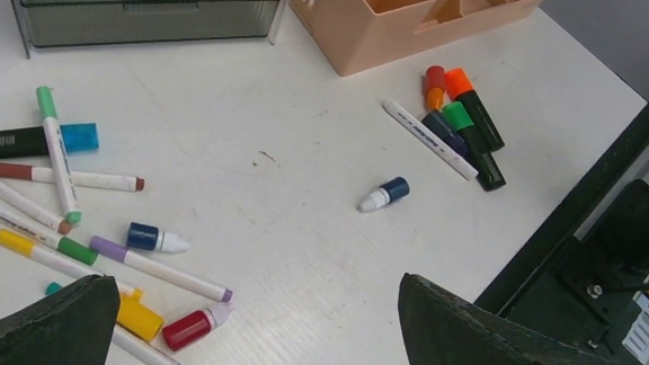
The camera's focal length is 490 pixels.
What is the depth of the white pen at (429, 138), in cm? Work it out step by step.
True size: about 12.5 cm
Edges: (384, 101), (475, 177)
Apparent size = sqrt((475 - 384)^2 + (177 - 101)^2) = 119 px
Depth = focal length * true size / apparent size = 490 * 12.5 / 119 = 51.5 cm
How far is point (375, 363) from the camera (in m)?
0.415
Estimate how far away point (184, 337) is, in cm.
37.2
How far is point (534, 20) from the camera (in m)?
0.661
